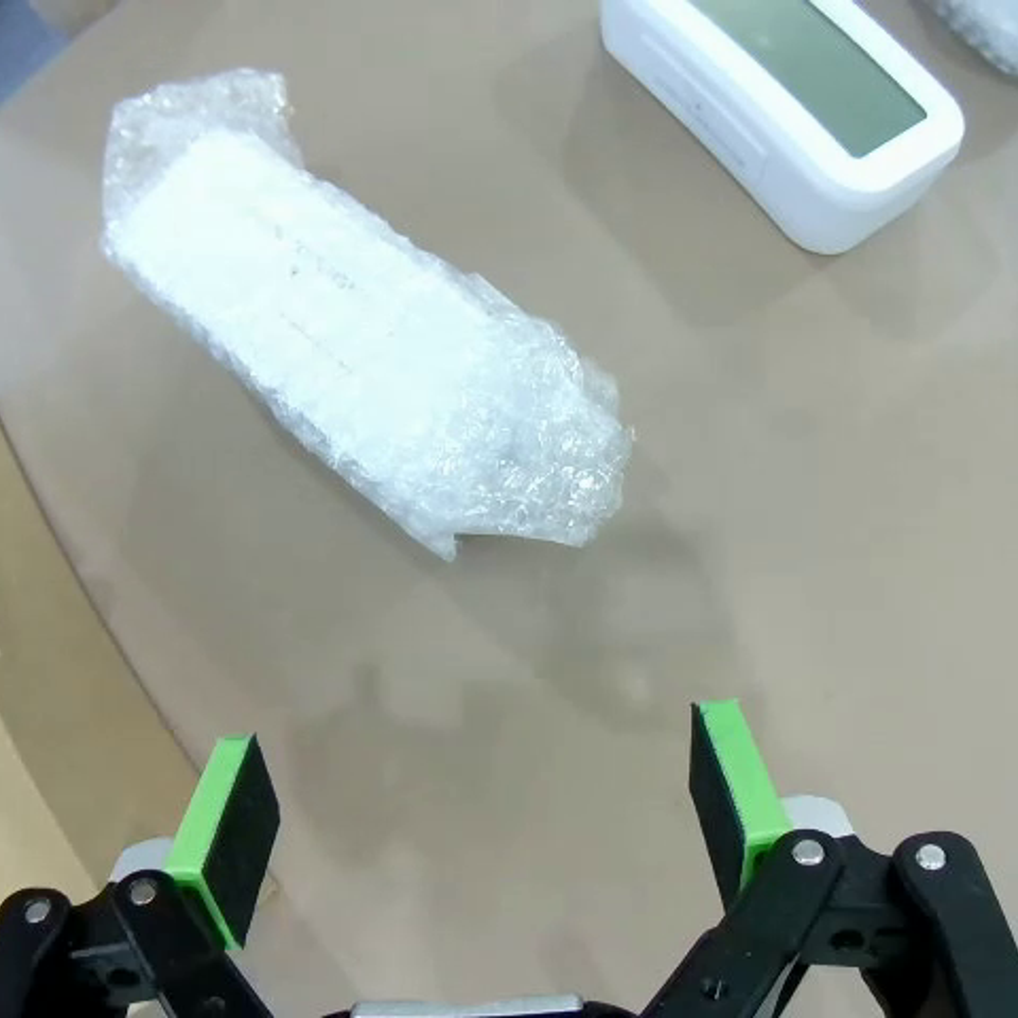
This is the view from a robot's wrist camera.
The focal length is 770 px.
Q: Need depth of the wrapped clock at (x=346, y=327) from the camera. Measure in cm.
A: 18.3 cm
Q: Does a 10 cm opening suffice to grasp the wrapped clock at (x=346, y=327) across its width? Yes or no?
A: yes
